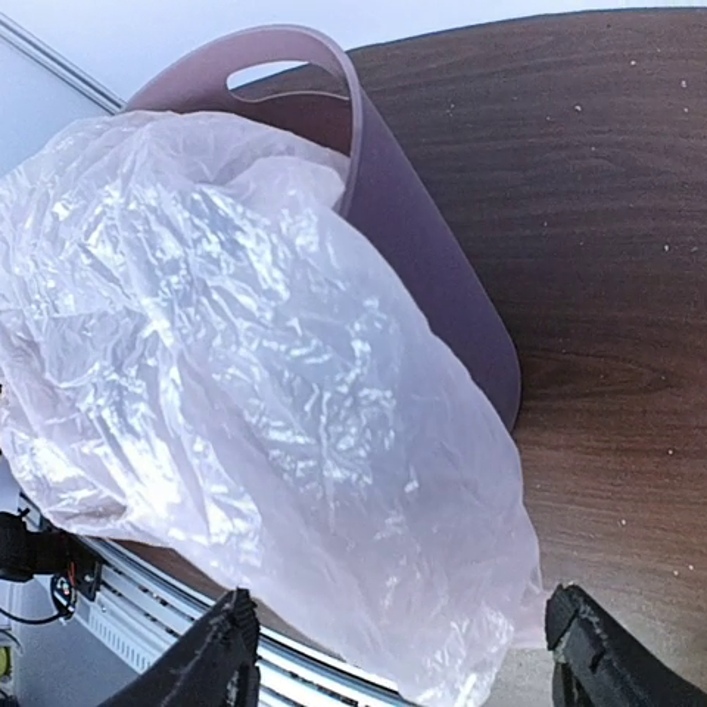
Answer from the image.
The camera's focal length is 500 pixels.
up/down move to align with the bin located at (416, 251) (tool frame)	5 cm up.
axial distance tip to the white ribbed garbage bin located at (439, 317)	Not visible.
